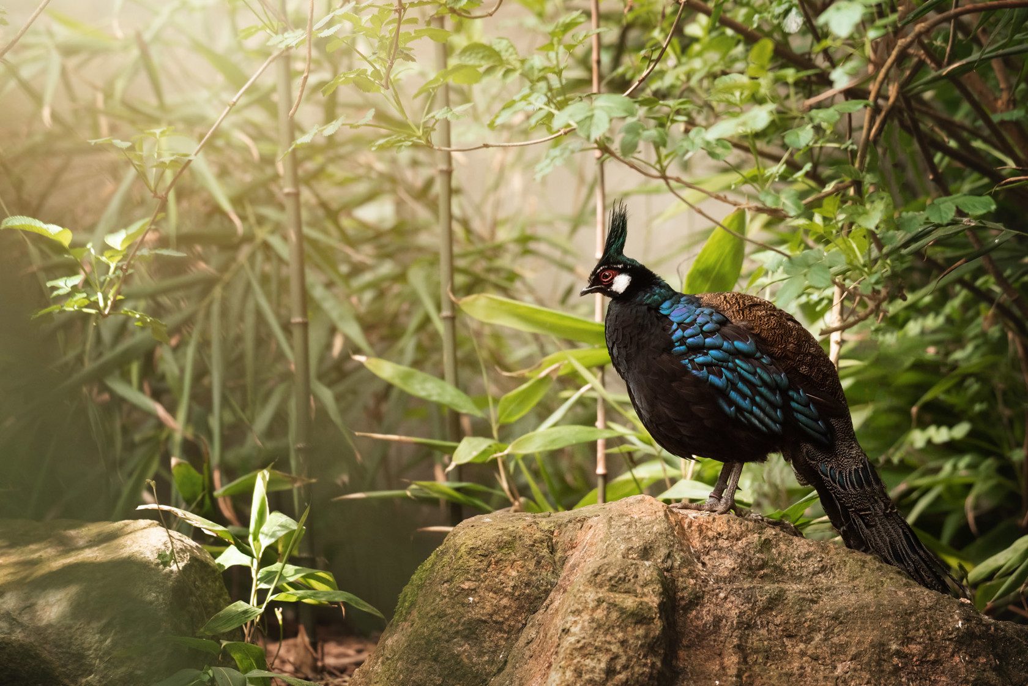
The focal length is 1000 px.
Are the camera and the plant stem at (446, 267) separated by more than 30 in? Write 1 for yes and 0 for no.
1
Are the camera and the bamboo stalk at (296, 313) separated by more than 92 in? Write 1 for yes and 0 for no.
0
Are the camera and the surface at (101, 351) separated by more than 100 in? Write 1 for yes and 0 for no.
0
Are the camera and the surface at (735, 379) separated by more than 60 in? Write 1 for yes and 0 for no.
0
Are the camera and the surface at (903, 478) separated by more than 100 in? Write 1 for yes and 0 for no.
0
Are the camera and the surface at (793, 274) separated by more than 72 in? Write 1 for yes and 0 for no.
0
